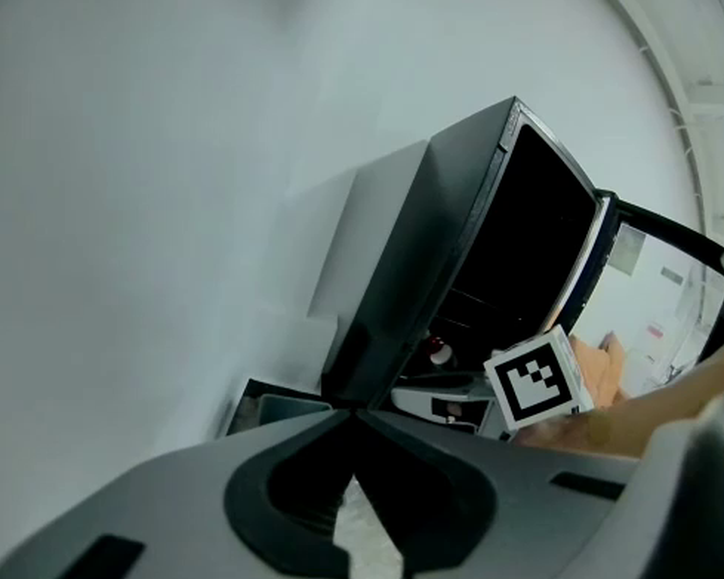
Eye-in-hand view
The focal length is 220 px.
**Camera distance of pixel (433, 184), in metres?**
It's 0.516 m away.

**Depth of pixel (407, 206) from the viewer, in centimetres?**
About 63.0 cm from the camera.

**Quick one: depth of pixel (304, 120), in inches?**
Roughly 16.9 in from the viewpoint.

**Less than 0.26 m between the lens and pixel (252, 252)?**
no

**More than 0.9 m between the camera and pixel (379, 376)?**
no

